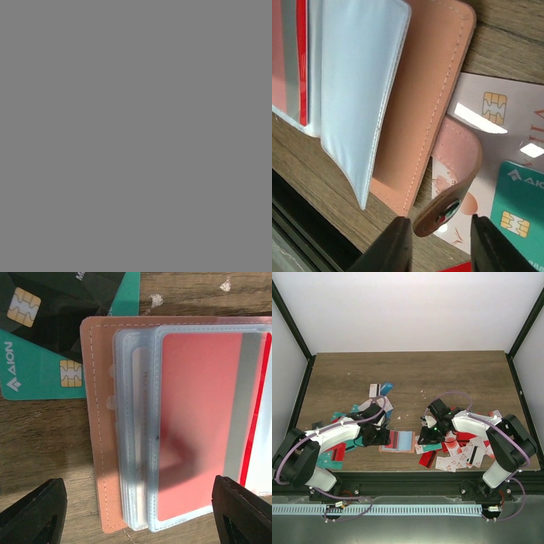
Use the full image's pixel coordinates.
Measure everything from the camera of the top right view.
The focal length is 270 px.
1. As seen by the hand camera, should the hand move up or down to line up on the white chip card seen at [520, 123]?
up
2. As seen by the hand camera, should the hand move up or down to line up on the pink snap strap seen at [459, 148]?
up
3. You're trying to reach the white chip card seen at [520, 123]. Move left or right?
right
4. Which way is the pink snap strap seen at [459, 148] from the fingertips, left or right, and how far, in millimetres? A rough figure will do.
right by 8
